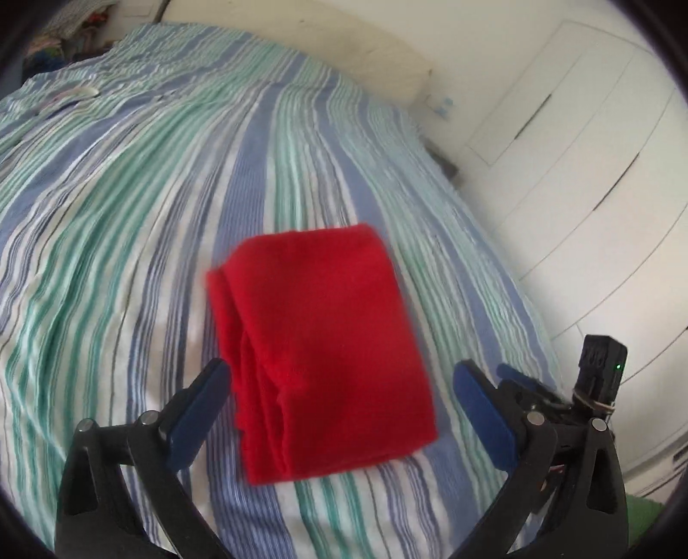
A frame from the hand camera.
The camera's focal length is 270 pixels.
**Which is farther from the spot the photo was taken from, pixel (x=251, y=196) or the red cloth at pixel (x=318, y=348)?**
pixel (x=251, y=196)

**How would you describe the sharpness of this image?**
The image is somewhat soft and lacks fine detail.

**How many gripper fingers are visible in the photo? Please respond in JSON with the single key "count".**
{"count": 2}

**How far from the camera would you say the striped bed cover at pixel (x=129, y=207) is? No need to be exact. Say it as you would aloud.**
twenty-two centimetres

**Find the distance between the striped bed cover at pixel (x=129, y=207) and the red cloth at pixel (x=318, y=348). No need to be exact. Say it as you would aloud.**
twenty-six centimetres

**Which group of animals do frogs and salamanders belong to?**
Frogs and salamanders are amphibians.

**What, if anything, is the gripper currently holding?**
Nothing

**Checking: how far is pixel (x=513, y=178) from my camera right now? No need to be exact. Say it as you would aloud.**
one hundred thirty-three centimetres

